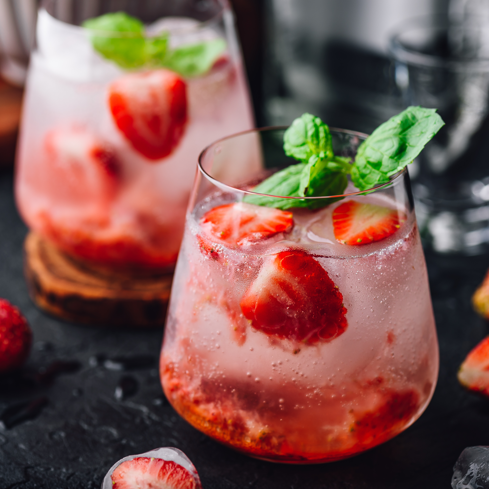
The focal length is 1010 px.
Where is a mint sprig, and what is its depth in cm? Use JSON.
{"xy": [337, 168], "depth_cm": 34.2}
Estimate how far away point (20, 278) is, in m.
0.497
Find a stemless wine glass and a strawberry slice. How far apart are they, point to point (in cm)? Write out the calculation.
Stemless wine glass: pixel (297, 314), depth: about 32.1 cm
Strawberry slice: pixel (295, 300), depth: about 32.0 cm
Gap across the image: about 0.5 cm
Depth gap = 32.1 - 32.0 = 0.1 cm
Straight-line distance = sqrt(gap across the image^2 + depth gap^2) = sqrt(0.5^2 + 0.1^2) = 0.5 cm
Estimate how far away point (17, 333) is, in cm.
41.0
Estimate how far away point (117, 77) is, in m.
0.427
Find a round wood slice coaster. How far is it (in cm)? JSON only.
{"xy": [91, 290], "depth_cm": 45.0}
